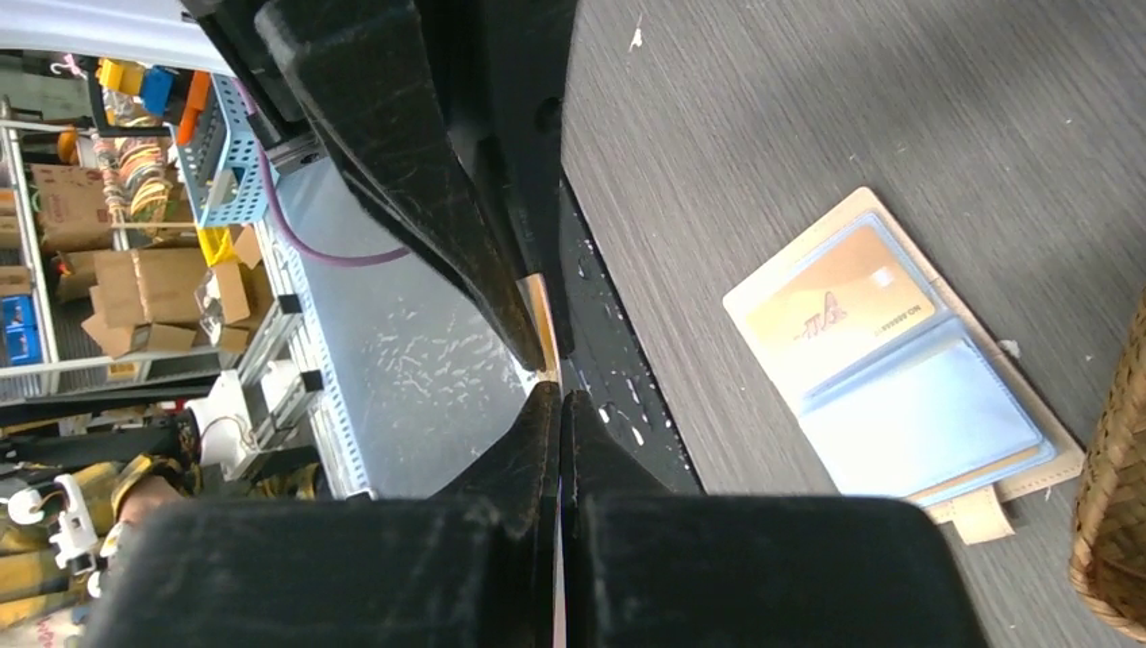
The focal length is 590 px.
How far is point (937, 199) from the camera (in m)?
0.275
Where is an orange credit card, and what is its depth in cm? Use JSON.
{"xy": [853, 303], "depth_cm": 30.1}
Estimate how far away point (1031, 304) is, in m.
0.254
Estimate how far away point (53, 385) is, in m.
2.863
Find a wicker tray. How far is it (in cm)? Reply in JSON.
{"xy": [1108, 552], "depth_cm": 22.5}
